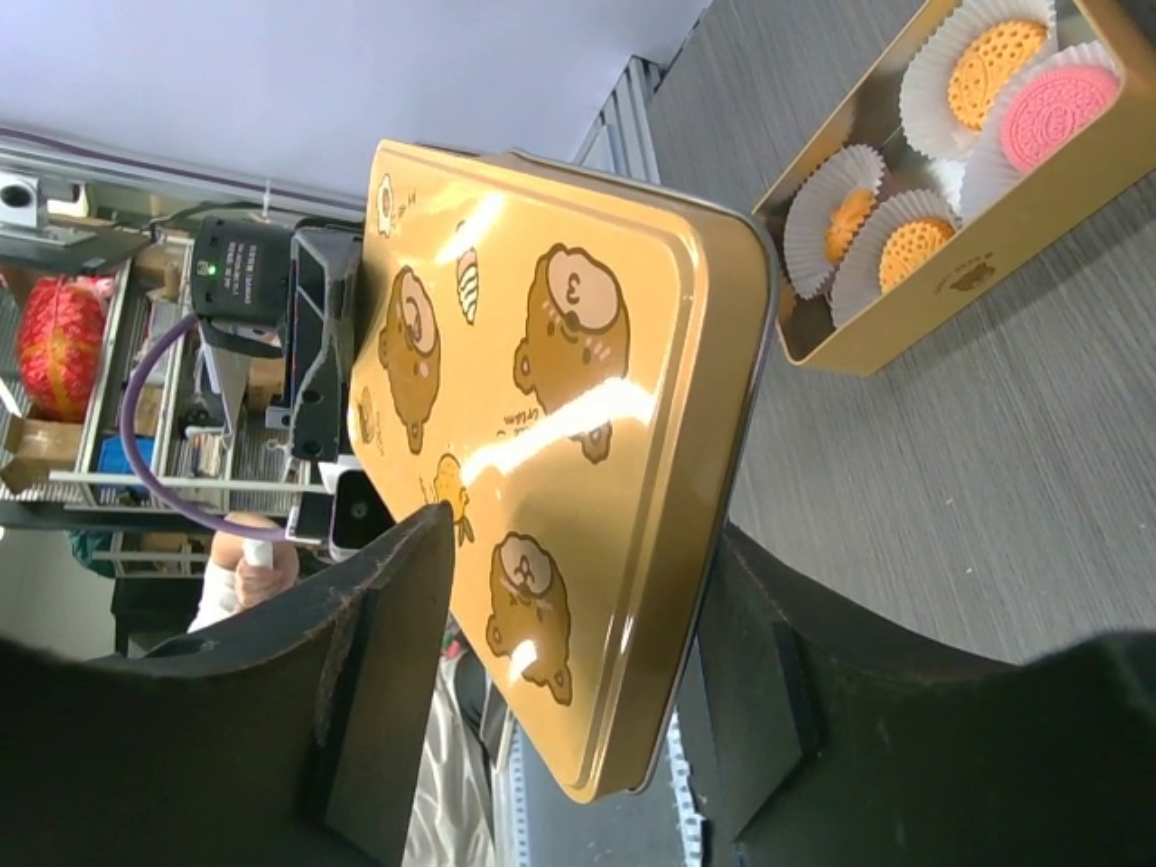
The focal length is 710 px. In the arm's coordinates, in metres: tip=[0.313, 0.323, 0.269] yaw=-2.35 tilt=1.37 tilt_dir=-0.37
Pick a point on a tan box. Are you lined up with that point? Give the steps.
Tan box: at (1109, 154)
Going straight down, the gripper lands at: (567, 518)
Gap right in the image ≈ 0.016 m
Gap up in the image ≈ 0.152 m
Image right, in the arm's axes = (cos(yaw), sin(yaw)) = (cos(-2.35), sin(-2.35)) = (-0.703, -0.711)
Image up, in the arm's axes = (-sin(yaw), cos(yaw)) = (0.711, -0.703)
Move = gap right × image right + gap up × image up = 0.016 × (-0.703, -0.711) + 0.152 × (0.711, -0.703) = (0.097, -0.118) m
New position = tip + move = (0.313, 0.323) + (0.097, -0.118) = (0.410, 0.205) m
Distance to move = √(0.097² + (-0.118)²) = 0.153 m
Lined up (within 0.02 m)? 0.153 ≥ 0.02, so no
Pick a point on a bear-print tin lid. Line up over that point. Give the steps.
Bear-print tin lid: at (555, 365)
Going straight down, the gripper lands at: (567, 518)
Gap right in the image ≈ 0.020 m
Gap up in the image ≈ 0.025 m
Image right, in the arm's axes = (cos(yaw), sin(yaw)) = (cos(-2.35), sin(-2.35)) = (-0.703, -0.711)
Image up, in the arm's axes = (-sin(yaw), cos(yaw)) = (0.711, -0.703)
Move = gap right × image right + gap up × image up = 0.020 × (-0.703, -0.711) + 0.025 × (0.711, -0.703) = (0.004, -0.032) m
New position = tip + move = (0.313, 0.323) + (0.004, -0.032) = (0.317, 0.291) m
Distance to move = √(0.004² + (-0.032)²) = 0.032 m
Lined up before moving (within 0.02 m)? 0.032 ≥ 0.02, so no
